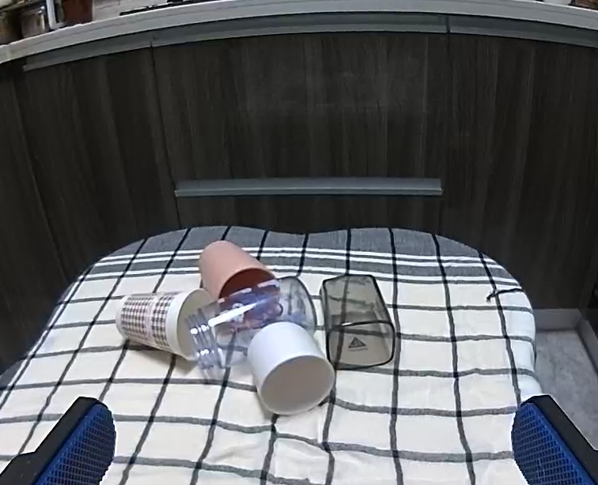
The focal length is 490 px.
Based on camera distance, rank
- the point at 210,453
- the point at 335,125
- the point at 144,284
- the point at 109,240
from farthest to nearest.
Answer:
1. the point at 109,240
2. the point at 335,125
3. the point at 144,284
4. the point at 210,453

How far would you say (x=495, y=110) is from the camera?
901mm

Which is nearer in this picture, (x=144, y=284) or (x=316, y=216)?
(x=144, y=284)

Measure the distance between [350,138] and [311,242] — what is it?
360 mm

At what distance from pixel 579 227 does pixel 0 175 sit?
1404 mm

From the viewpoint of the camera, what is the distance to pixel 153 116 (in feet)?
3.243

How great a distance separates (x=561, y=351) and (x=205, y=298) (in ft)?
3.355

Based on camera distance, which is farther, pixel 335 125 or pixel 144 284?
pixel 335 125

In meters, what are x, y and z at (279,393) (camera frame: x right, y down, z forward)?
(-0.018, 0.134, 0.418)

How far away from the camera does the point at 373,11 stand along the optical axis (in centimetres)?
83.5

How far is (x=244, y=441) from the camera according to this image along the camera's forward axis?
1.330ft

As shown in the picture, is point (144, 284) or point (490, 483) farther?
point (144, 284)

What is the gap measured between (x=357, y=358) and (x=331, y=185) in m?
0.593

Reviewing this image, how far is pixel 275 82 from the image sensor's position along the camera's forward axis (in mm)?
933

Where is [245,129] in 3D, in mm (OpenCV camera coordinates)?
(-111, -236, 991)

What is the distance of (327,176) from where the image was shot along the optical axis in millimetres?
1029

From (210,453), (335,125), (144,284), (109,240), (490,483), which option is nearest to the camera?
(490,483)

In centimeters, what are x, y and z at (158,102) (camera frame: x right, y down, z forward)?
(-29.6, -29.8, 97.1)

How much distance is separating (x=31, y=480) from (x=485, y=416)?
1.377 feet

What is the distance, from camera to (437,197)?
101.7 centimetres

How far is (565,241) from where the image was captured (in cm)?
101.0

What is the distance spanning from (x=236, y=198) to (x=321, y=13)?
442 millimetres

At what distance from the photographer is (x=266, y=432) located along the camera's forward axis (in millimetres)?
413
